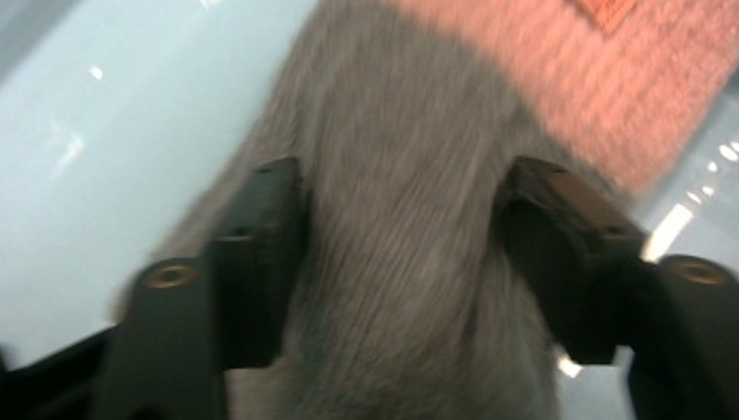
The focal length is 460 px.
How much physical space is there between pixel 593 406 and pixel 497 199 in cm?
5.7

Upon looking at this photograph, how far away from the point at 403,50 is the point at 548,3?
42 millimetres

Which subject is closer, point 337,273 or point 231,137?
point 337,273

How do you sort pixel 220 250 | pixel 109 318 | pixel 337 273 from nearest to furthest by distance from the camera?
pixel 220 250 < pixel 337 273 < pixel 109 318

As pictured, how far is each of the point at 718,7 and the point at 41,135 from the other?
0.632ft

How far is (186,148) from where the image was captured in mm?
141

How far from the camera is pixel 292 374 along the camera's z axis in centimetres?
10.5

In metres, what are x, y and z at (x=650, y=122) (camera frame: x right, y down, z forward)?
(0.065, -0.020, 0.104)

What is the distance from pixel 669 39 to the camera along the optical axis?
0.376 feet

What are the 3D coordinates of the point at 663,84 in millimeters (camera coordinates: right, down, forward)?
(75, -32, 116)

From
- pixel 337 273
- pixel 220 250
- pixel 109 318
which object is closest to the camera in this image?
pixel 220 250

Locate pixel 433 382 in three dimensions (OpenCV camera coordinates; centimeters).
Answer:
(1.4, 3.7, 10.0)

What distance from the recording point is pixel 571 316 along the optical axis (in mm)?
78

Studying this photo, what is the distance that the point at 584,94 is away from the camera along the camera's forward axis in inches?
4.22

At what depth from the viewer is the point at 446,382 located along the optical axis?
0.330 ft

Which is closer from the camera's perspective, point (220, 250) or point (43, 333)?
point (220, 250)

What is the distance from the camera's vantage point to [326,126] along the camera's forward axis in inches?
4.42

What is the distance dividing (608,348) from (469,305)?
3.0 cm

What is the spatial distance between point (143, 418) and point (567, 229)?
6.9 cm

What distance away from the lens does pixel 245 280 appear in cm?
7.7

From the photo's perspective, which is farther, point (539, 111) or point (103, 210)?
point (103, 210)

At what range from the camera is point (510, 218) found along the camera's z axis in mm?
101

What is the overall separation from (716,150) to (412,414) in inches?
4.29
